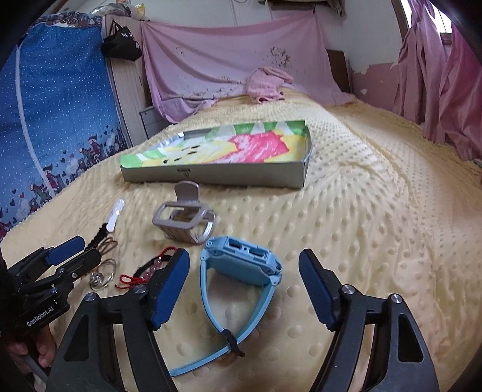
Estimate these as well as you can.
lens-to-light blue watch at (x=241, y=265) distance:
0.11 m.
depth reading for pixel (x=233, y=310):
0.12 m.
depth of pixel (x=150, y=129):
1.38 m.
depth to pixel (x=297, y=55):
1.22 m.
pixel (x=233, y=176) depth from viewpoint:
0.23 m.
